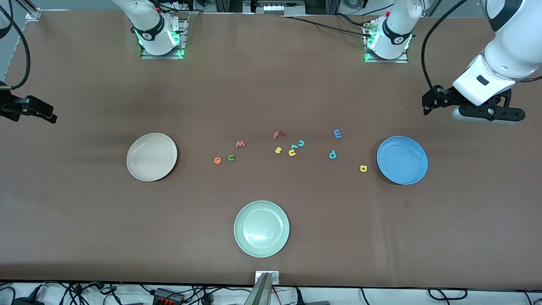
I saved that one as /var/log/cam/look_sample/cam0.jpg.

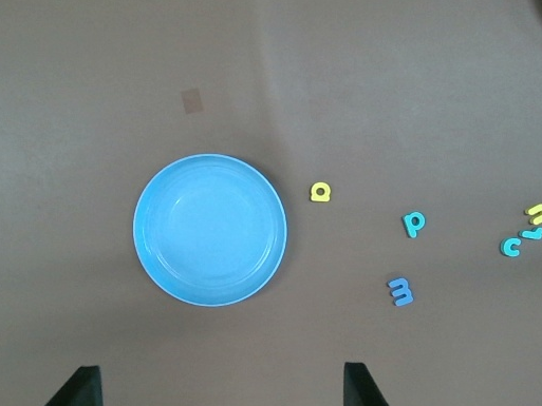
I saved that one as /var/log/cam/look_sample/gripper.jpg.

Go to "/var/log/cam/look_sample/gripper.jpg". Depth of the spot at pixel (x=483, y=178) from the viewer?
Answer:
0.545 m
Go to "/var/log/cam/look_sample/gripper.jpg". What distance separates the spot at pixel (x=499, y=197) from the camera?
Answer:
0.547 m
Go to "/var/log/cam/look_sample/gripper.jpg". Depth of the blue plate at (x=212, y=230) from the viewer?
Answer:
0.540 m
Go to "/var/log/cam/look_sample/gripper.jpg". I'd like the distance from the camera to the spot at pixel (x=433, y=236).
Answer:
0.550 m
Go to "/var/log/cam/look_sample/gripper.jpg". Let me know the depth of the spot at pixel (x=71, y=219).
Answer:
0.540 m
